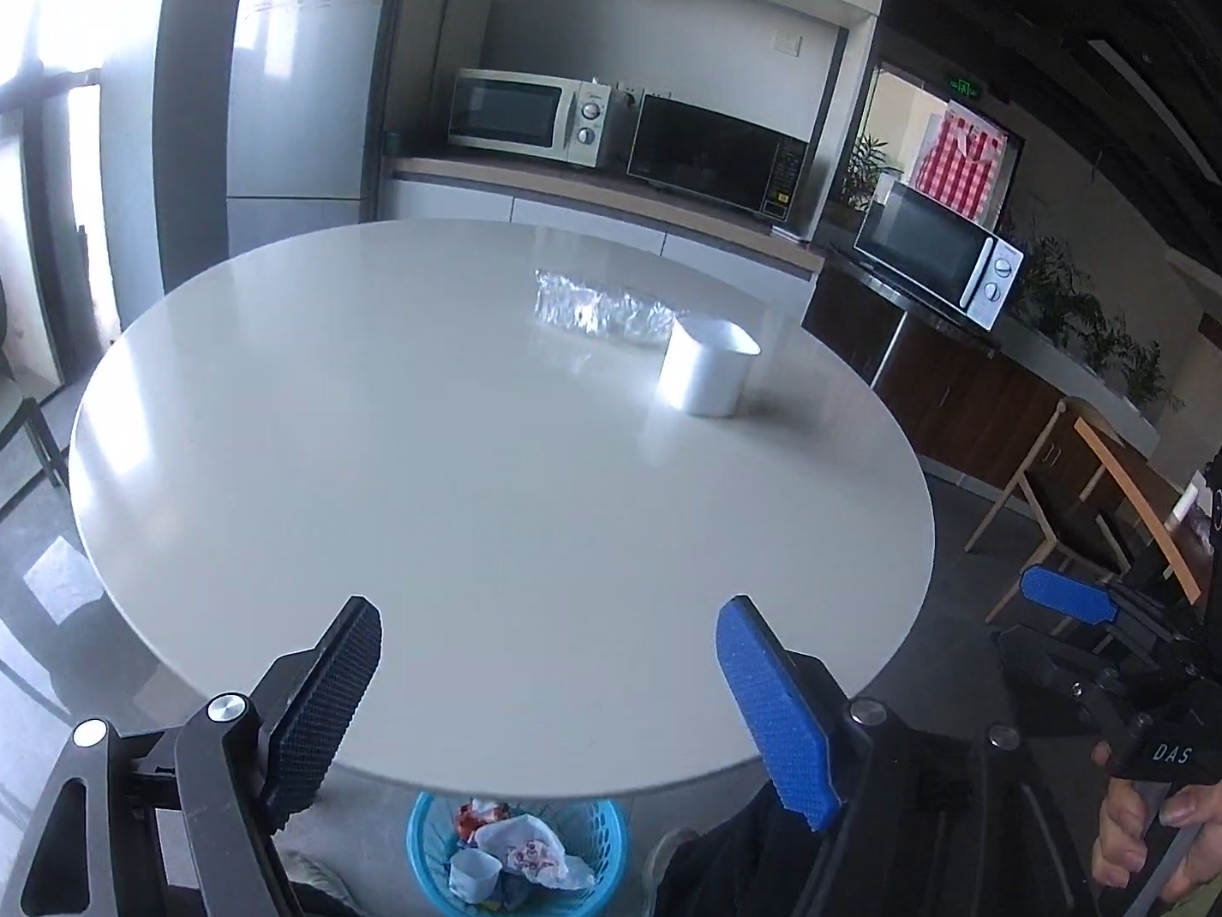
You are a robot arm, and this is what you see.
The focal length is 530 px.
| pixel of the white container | 708,373 |
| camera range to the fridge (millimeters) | 1002 |
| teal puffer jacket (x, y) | Not in frame. |
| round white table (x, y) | 455,506 |
